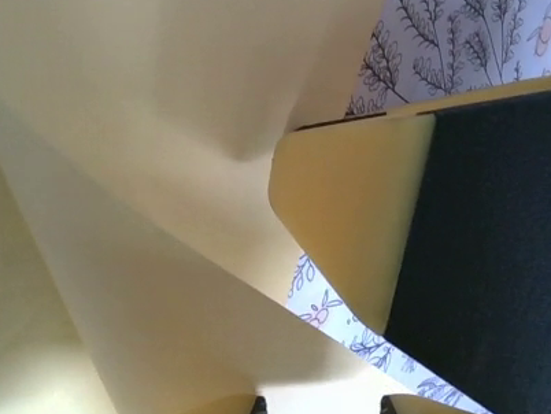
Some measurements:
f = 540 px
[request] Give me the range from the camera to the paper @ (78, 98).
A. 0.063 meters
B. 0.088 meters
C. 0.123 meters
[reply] B
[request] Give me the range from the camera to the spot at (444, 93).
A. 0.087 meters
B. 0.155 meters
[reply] B
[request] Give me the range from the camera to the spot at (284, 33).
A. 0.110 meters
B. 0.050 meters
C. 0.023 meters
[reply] A
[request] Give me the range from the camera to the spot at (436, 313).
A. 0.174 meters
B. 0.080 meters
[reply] B
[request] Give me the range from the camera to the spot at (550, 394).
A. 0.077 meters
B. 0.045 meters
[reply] A
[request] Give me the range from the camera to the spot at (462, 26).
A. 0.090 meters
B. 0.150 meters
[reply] B
